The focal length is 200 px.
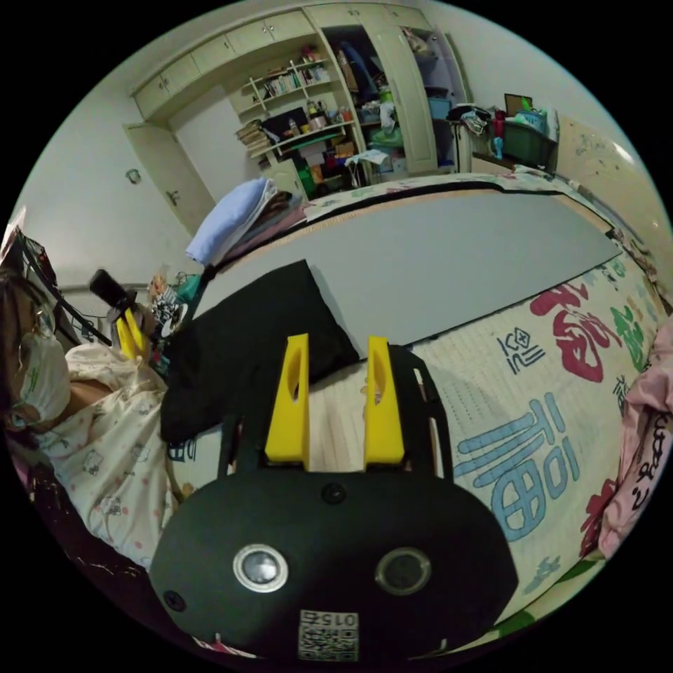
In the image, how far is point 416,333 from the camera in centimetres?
32.9

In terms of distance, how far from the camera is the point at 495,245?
1.319ft

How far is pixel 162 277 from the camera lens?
1540 millimetres

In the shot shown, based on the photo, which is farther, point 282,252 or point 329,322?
point 282,252

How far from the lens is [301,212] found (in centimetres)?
92.2

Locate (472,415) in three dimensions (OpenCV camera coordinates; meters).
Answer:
(0.199, 0.108, 0.234)

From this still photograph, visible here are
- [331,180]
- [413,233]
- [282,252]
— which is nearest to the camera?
[413,233]

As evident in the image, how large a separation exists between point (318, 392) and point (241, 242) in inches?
34.52

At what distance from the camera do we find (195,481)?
11.52 inches

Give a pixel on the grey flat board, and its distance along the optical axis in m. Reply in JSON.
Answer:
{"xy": [449, 252], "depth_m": 0.425}

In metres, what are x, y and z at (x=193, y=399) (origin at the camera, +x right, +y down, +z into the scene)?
(-0.317, 0.133, 0.369)

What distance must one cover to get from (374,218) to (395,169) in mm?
3086

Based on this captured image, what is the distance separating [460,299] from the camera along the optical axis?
340 millimetres

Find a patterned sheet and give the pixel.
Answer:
[533,392]

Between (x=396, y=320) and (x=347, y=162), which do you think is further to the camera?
(x=347, y=162)

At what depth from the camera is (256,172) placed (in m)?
2.813

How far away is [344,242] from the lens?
57.9 cm

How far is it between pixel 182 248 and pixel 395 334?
131.23 inches

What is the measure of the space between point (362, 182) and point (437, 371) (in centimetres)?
332.3
